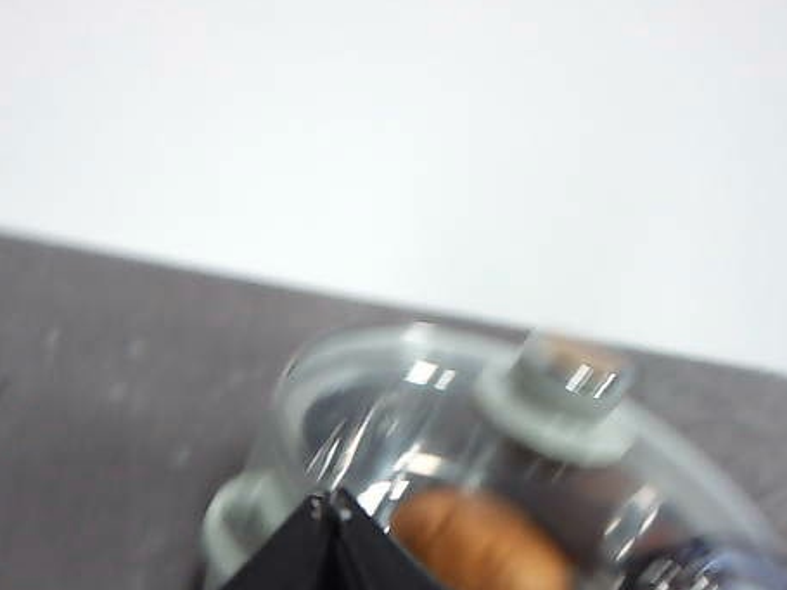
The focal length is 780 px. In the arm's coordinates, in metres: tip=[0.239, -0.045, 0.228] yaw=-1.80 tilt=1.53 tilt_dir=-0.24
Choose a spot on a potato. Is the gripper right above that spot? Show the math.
Potato: pixel (481, 552)
Spot straight below the gripper: below the image
Gap right in the image: about 0.108 m
Gap up in the image: about 0.184 m
Image right, in the arm's axes = (cos(yaw), sin(yaw)) = (cos(-1.80), sin(-1.80)) = (-0.227, -0.974)
Image up, in the arm's axes = (-sin(yaw), cos(yaw)) = (0.974, -0.227)
Move = gap right * image right + gap up * image up = 0.108 * (-0.227, -0.974) + 0.184 * (0.974, -0.227) = (0.155, -0.147) m
New position = tip + move = (0.239, -0.045) + (0.155, -0.147) = (0.394, -0.192) m
Length of the move = sqrt(0.155^2 + (-0.147)^2) = 0.214 m
Lined up (within 0.02 m)? 0.214 >= 0.02, so no
